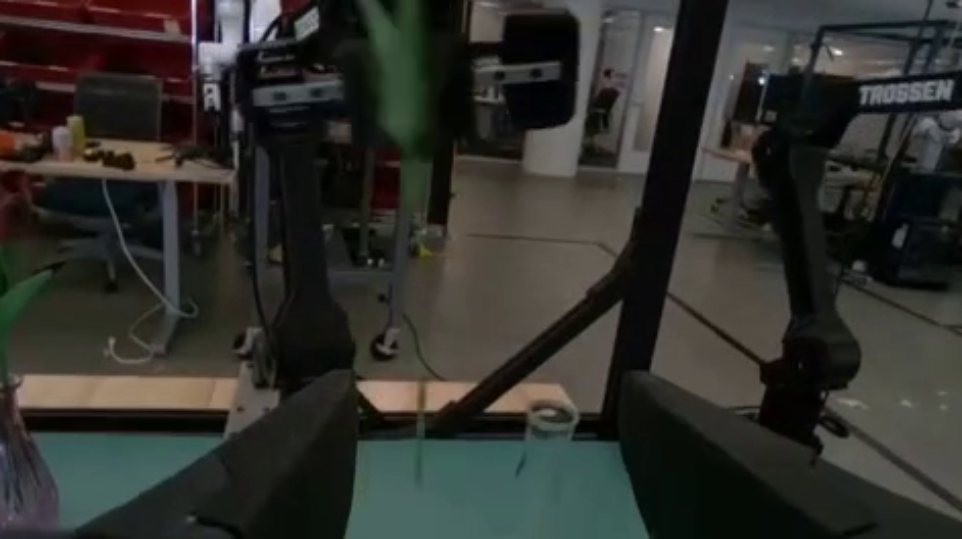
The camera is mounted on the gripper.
Which direction and how far sideways to align the fingertips with the held tulip at pixel (399,41) in mm? A rough figure will do. Digits only. Use signs: + is right.

-31

How far must the jaws travel forward to reach the level of the held tulip at pixel (399,41) in mm? A rough figure will do. Digits only.

267

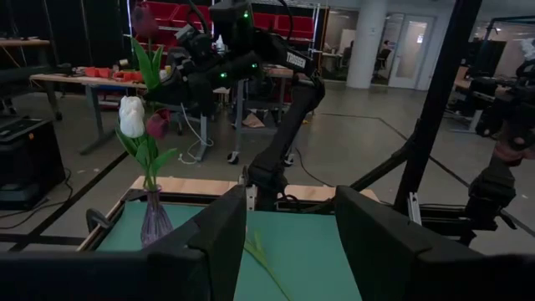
Which direction and how far sideways to align the fingertips with the white tulip at pixel (130,118) in mm? A rough figure will do. Digits only. Use signs: + is right.

-226

How far must the jaws travel forward to reach the level of the white tulip at pixel (130,118) in mm? A rough figure will do. Digits only.

314

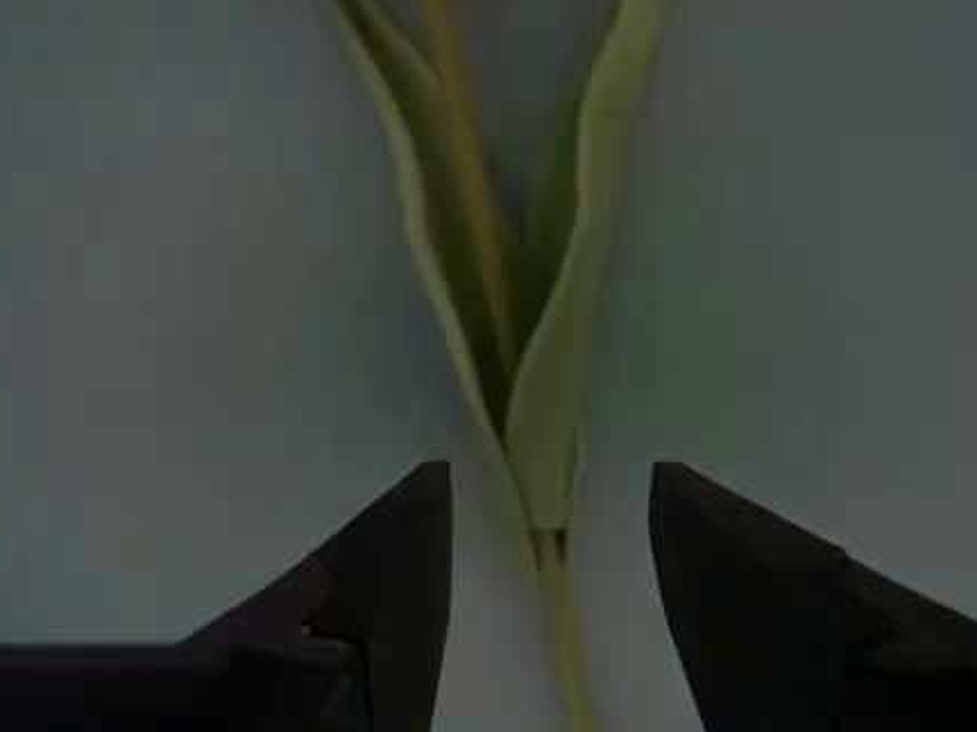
Which direction and how far sideways to align the fingertips with the stem at pixel (558,628) in mm? A rough figure will do. Digits only. Positive means right.

4

How far must the jaws travel forward to reach the level of the stem at pixel (558,628) in mm? A rough figure will do. Digits only.

20

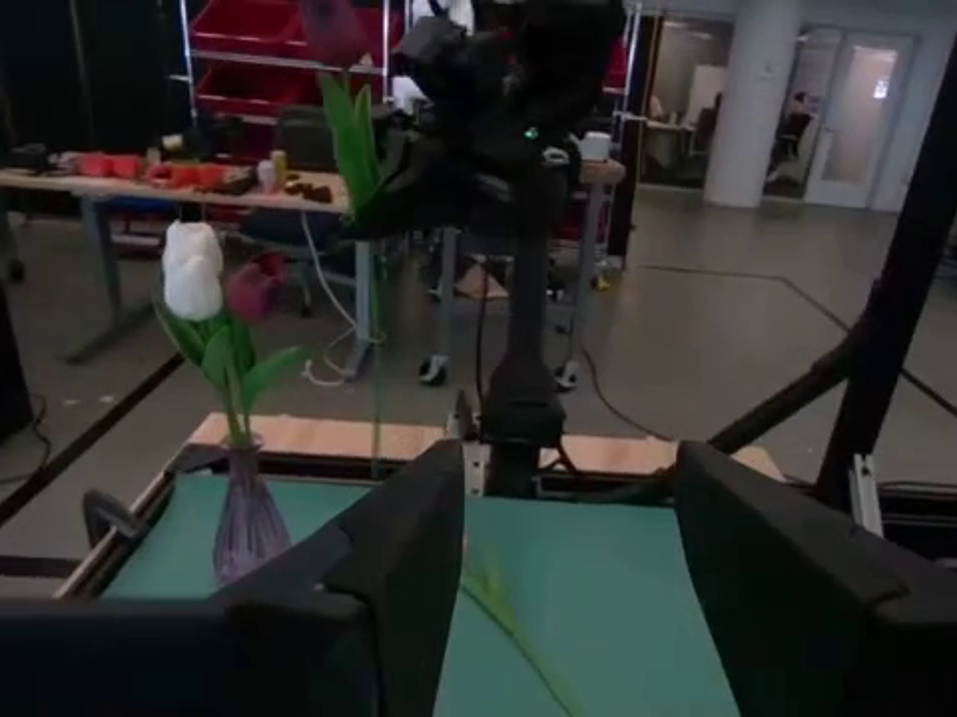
Which direction and how far sideways to align the fingertips with the white tulip at pixel (192,269) in mm? A rough figure will do. Digits only. Count right as positive.

-224

How far must the jaws travel forward to reach the level of the white tulip at pixel (192,269) in mm? A rough figure will do. Digits only.

317

